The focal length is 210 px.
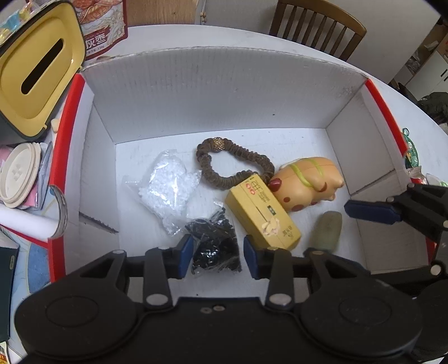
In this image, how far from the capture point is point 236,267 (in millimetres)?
171

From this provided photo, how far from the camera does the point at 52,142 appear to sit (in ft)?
0.65

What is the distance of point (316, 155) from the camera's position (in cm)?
23.5

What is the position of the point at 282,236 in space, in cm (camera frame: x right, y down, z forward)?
(5.2, 3.7, 16.5)

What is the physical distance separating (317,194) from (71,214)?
7.52 inches

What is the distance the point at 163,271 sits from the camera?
8.0 cm

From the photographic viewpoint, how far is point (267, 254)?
0.11 metres

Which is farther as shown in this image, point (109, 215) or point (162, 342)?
point (109, 215)

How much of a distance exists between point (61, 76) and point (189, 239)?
28.4 centimetres

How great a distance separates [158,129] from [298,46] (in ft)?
1.14

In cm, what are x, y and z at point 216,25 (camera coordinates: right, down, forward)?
(-1.6, -81.2, 78.4)

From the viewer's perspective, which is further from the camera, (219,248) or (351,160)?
(351,160)

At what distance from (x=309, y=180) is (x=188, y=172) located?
0.378ft

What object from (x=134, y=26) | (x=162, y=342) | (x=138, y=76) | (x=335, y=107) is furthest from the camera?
(x=134, y=26)

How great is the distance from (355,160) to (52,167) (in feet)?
0.91

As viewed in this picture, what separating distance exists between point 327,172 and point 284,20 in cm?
90.1

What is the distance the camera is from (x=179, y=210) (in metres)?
0.18

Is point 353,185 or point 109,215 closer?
point 109,215

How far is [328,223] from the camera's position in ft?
0.60

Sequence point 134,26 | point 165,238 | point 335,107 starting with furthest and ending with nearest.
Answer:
point 134,26 > point 335,107 > point 165,238

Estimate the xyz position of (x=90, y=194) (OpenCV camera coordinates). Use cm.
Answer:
(-9.1, 0.2, 12.7)

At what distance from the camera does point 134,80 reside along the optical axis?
0.14m

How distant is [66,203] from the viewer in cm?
9.1
